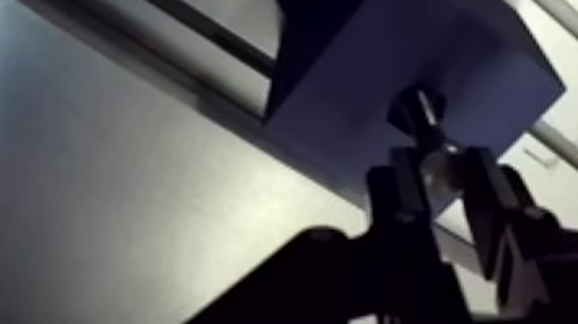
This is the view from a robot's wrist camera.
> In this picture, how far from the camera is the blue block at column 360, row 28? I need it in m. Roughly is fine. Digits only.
0.19
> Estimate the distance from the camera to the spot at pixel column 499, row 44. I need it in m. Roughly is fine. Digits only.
0.19
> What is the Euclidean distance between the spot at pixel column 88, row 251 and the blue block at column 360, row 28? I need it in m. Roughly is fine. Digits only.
0.22
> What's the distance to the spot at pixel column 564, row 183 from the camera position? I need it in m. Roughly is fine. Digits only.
0.30
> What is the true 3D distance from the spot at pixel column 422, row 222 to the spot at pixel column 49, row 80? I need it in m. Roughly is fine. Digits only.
0.20
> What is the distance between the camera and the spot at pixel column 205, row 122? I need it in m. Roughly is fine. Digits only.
0.28
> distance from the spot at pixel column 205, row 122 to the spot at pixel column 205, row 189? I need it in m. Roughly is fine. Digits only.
0.04
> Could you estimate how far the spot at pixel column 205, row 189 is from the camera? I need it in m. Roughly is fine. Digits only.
0.30
